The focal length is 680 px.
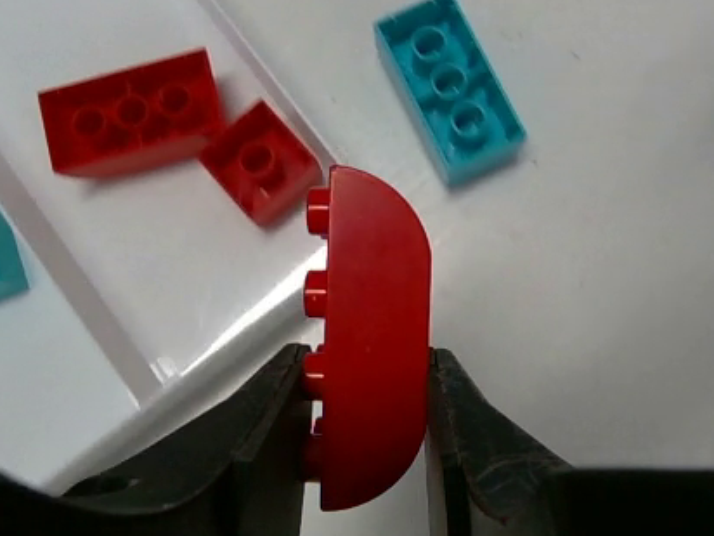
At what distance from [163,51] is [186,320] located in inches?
4.26

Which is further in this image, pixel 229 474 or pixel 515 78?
pixel 515 78

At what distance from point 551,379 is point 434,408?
146 mm

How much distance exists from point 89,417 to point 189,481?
200 mm

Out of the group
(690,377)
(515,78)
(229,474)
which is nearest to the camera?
(229,474)

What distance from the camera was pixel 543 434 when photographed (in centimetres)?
24.7

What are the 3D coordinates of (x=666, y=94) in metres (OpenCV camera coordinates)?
(0.122, -0.068, 0.263)

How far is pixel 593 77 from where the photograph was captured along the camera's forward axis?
266 mm

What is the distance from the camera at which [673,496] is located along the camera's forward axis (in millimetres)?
33

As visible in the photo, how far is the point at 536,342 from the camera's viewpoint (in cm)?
25.2

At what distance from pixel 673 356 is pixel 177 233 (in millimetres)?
194

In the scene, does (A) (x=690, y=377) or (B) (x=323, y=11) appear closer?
(A) (x=690, y=377)

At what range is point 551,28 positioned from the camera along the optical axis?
271 mm

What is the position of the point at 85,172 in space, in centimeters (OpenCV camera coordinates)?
(-9.9, -3.5, 25.6)

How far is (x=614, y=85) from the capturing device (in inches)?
10.44

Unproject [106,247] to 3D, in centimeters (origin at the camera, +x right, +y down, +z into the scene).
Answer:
(-9.6, -0.8, 26.7)

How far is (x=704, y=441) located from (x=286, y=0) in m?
0.236

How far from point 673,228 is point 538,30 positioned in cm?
9.5

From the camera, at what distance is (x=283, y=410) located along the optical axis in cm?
11.1

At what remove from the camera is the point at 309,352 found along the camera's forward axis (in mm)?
131

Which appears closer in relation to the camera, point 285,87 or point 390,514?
point 390,514

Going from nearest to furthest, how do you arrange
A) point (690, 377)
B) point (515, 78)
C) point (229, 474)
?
point (229, 474)
point (690, 377)
point (515, 78)

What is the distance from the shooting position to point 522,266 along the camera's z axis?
0.257 metres
